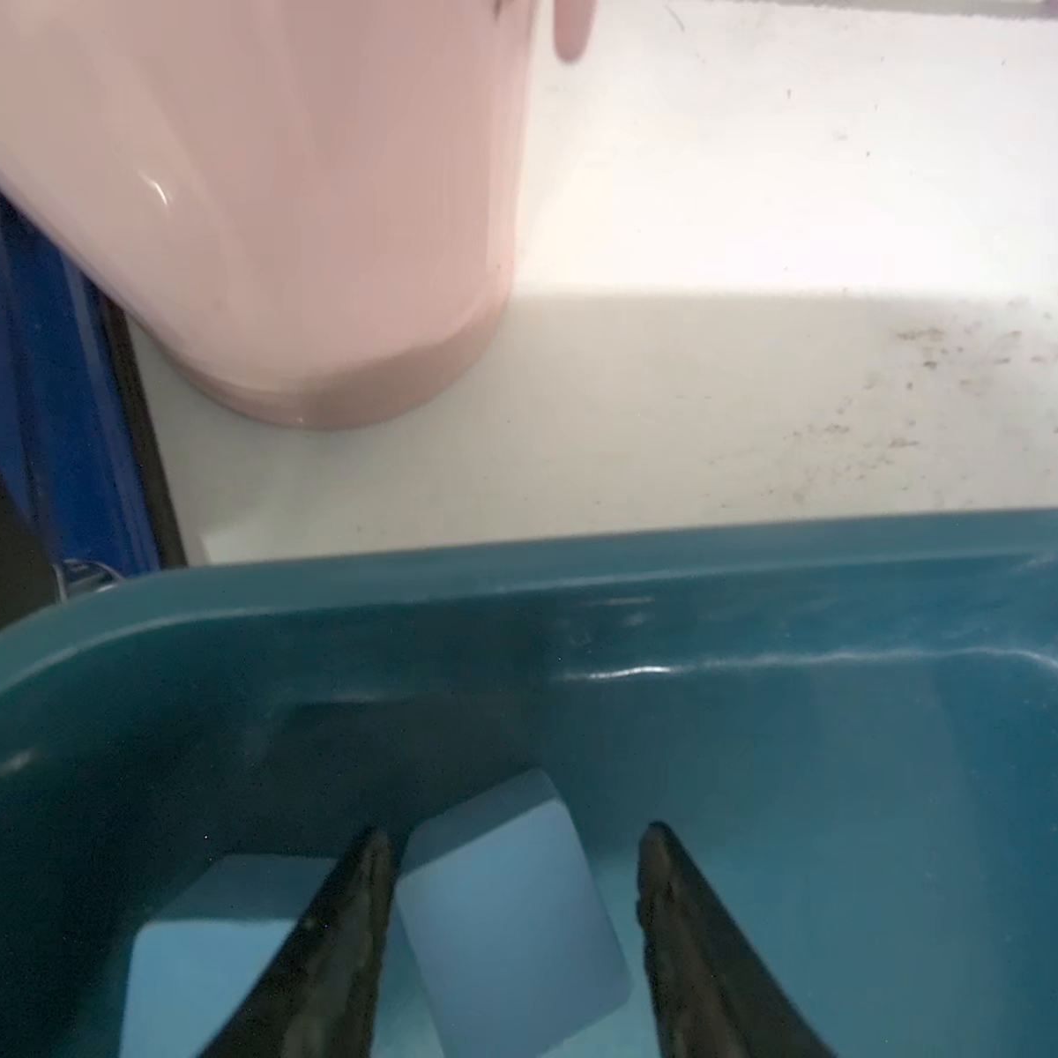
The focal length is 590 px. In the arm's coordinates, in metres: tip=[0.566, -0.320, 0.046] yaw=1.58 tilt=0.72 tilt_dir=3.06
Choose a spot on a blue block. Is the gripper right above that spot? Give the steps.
Blue block: at (506, 935)
Spot straight below the gripper: (519, 856)
Error right in the picture ~ -0.001 m
Error up in the picture ~ -0.010 m
Picture right, in the arm's axes = (cos(yaw), sin(yaw)) = (cos(1.58), sin(1.58)) = (-0.009, 1.000)
Picture up, in the arm's axes = (-sin(yaw), cos(yaw)) = (-1.000, -0.009)
Move = error right * picture right + error up * picture up = -0.001 * (-0.009, 1.000) + (-0.010) * (-1.000, -0.009) = (0.010, -0.001) m
New position = tip + move = (0.566, -0.320) + (0.010, -0.001) = (0.576, -0.321) m
Length of the move = sqrt(0.010**2 + (-0.001)**2) = 0.010 m
Lined up (within 0.02 m)? 0.010 < 0.02, so yes
